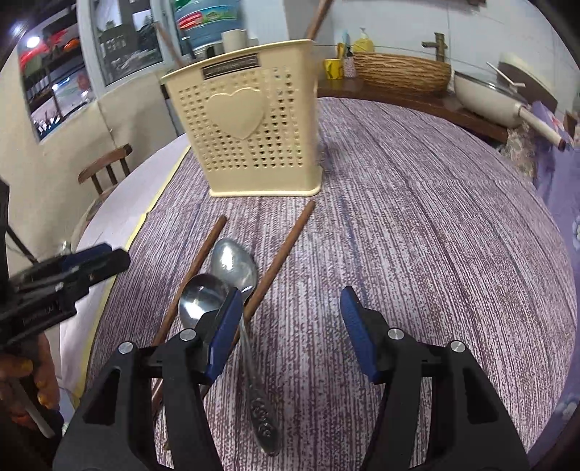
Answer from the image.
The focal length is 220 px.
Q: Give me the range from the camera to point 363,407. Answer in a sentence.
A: Looking through the camera, point 363,407 is about 4 in away.
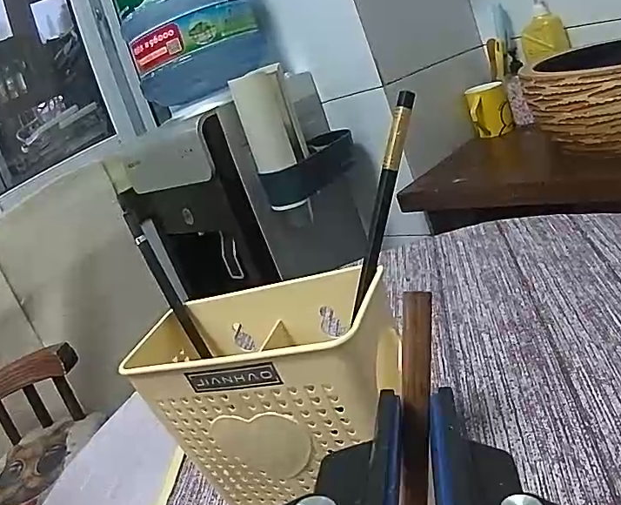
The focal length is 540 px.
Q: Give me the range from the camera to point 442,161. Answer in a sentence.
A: Looking through the camera, point 442,161 is about 40 in away.
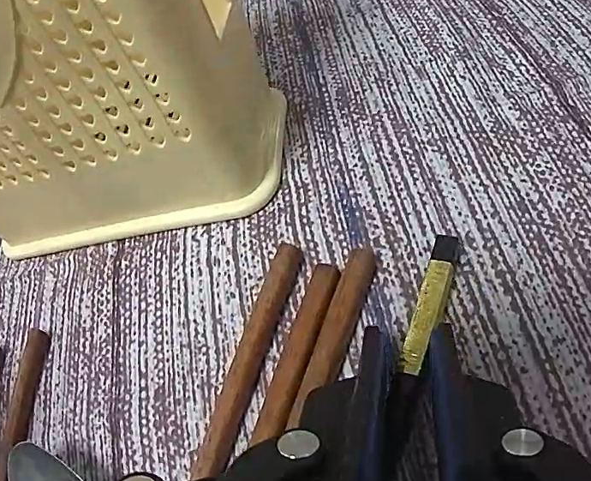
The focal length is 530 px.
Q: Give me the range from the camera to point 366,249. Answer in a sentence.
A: Looking through the camera, point 366,249 is about 6 in away.
